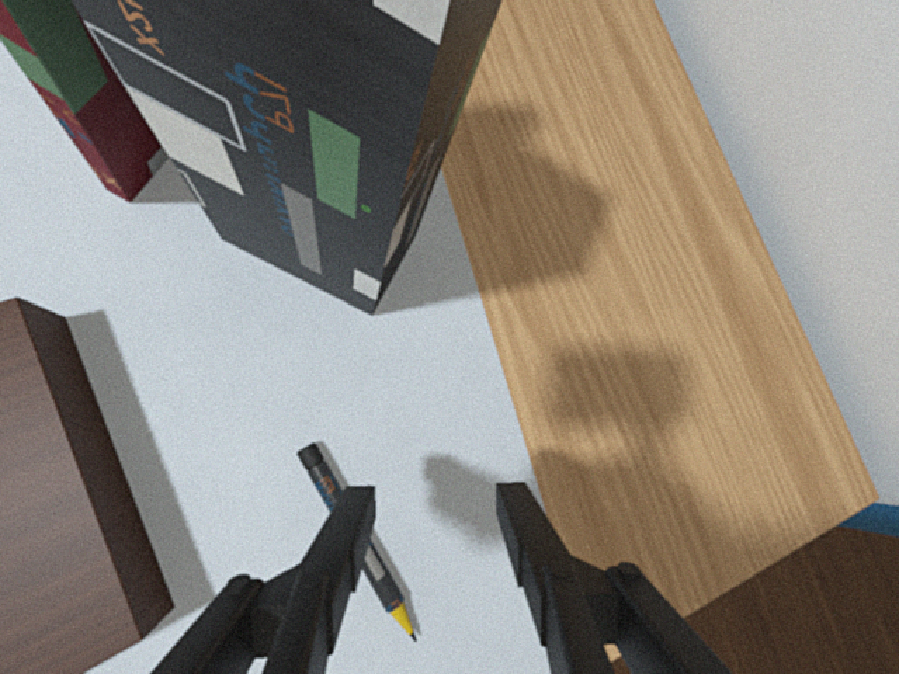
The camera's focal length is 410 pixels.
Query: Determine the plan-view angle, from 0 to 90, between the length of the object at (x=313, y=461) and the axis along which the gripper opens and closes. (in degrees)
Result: 59
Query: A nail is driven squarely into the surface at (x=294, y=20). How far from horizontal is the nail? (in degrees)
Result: 0
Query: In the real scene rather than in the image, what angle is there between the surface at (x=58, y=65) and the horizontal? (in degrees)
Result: 77
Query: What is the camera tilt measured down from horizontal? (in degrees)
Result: 71
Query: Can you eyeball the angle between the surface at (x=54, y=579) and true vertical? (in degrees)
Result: 90
